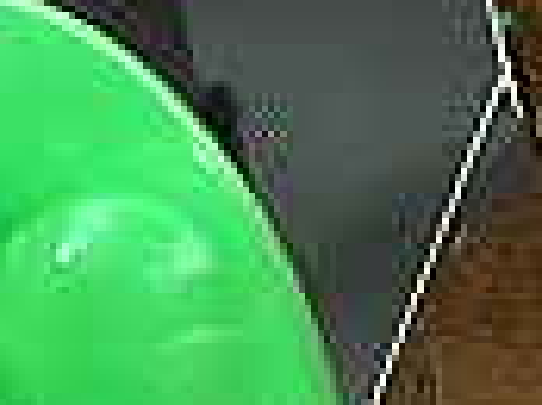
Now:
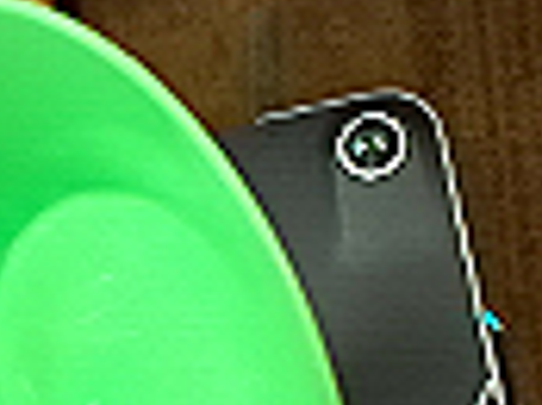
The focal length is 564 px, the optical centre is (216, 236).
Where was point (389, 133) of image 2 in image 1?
out of view
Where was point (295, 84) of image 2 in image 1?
out of view
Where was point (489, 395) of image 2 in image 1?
[501, 91]
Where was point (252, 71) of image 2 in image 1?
out of view
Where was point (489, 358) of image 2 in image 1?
[501, 56]
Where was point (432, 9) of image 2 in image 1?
out of view
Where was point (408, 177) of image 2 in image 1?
out of view
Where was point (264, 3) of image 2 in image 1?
out of view
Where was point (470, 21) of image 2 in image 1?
out of view
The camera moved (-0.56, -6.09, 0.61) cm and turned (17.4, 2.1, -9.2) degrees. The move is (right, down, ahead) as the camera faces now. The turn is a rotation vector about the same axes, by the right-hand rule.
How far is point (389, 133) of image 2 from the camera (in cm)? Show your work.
Match in image 1: out of view, so can't triangulate
Depth ~ 46.2 cm
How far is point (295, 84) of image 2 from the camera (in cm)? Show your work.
Match in image 1: out of view, so can't triangulate
Depth ~ 79.7 cm
